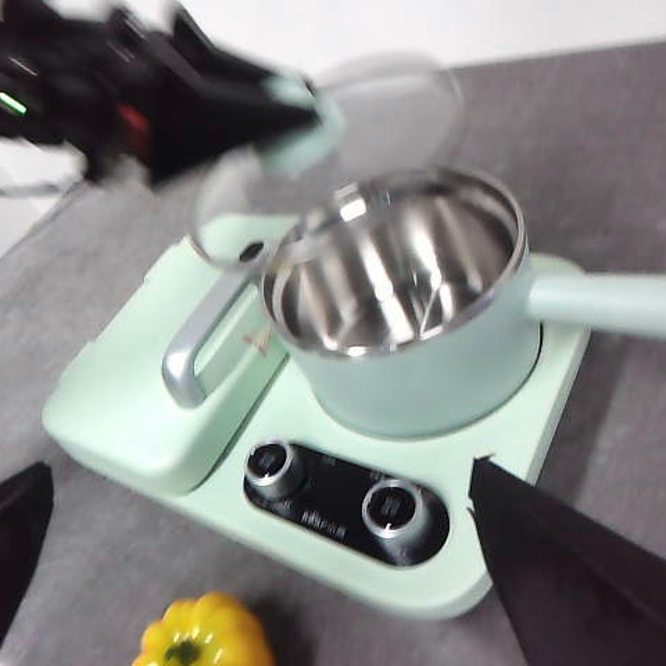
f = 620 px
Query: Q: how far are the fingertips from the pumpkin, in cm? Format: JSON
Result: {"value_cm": 27.8}
